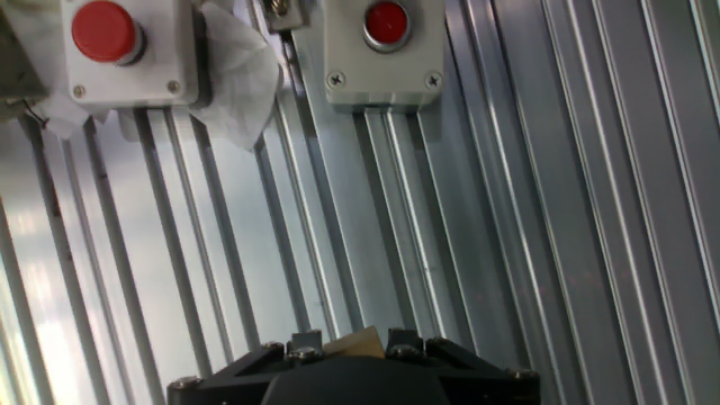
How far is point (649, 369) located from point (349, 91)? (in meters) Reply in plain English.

Point (349, 91) lies at a distance from point (649, 369) of about 0.328 m.

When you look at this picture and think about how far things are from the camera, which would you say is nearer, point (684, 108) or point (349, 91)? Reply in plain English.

In this photo, of point (684, 108) and point (349, 91), the one closer to the camera is point (349, 91).

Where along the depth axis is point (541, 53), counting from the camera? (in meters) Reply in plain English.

Point (541, 53) appears at a camera distance of 0.402 m.

